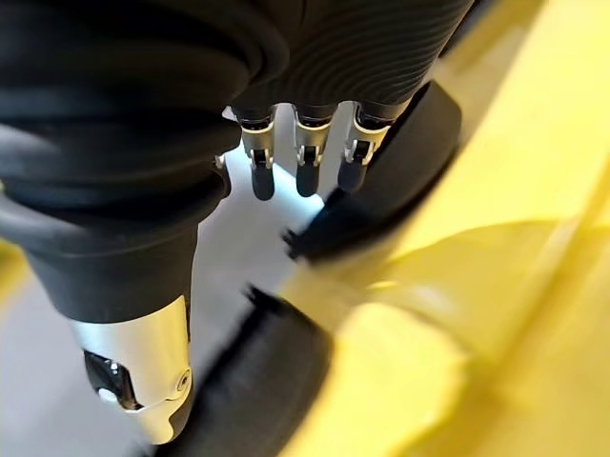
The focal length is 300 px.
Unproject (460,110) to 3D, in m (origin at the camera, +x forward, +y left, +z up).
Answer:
(0.222, -0.125, 0.098)

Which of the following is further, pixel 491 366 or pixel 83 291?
pixel 491 366

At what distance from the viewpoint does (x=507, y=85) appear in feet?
0.740

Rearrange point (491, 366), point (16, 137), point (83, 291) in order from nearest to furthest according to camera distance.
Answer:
point (16, 137) < point (83, 291) < point (491, 366)

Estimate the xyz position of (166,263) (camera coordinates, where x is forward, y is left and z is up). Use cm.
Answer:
(6.6, 2.7, -0.4)

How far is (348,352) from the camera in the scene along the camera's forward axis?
180 millimetres

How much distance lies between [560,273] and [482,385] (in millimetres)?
72

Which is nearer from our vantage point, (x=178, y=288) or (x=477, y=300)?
(x=178, y=288)

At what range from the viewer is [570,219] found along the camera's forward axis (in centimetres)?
16.6

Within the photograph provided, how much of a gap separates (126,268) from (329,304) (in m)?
0.173

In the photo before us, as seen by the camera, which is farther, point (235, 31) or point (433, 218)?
point (433, 218)

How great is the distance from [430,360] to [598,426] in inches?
2.64

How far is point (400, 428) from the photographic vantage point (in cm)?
14.9

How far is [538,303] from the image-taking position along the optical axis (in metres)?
0.155

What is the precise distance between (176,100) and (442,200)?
0.204 metres

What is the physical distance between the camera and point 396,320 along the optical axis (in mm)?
177

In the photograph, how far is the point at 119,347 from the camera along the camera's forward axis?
0.073 m

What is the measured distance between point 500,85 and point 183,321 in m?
0.278

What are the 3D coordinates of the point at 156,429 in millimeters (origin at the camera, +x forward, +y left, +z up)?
(90, 40, -56)

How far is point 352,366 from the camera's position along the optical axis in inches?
6.90

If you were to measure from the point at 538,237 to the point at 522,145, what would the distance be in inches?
2.78

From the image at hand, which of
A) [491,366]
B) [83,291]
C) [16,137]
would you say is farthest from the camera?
[491,366]

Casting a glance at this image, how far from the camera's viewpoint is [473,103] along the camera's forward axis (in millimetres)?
235
